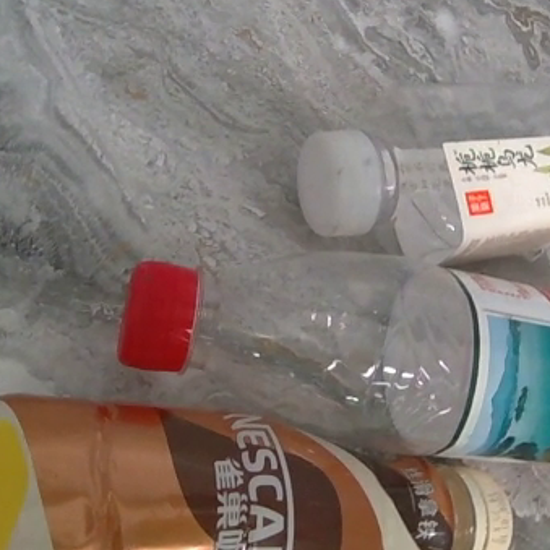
**To close up the space between the gripper and the brown bottle at <242, 500>, which way should the gripper move sideways?**
left

**Which one, the white-cap bottle at <461, 197> or the red-cap bottle at <453, 362>, is closer to the gripper's fingertips?**
red-cap bottle

**Which way does the white-cap bottle at <461, 197> have to go in the picture to reach the brown bottle at <242, 500>? Up or down?**
down

**Moving the brown bottle at <242, 500> so it sits at the white-cap bottle at <461, 197>: farther from the camera, or closer to the camera?**
farther

